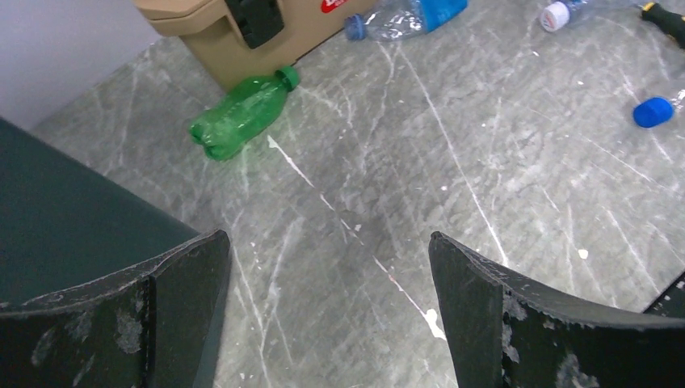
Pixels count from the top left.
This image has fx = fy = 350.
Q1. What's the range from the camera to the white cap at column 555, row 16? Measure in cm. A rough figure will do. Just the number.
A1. 44

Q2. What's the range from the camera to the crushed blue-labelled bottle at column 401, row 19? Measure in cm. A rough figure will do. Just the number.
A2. 49

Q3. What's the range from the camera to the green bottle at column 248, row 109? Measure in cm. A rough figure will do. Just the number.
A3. 43

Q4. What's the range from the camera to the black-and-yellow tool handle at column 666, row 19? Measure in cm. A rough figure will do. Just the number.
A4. 43

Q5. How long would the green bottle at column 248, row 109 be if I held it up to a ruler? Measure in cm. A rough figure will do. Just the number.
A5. 16

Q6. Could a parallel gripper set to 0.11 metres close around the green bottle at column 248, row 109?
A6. yep

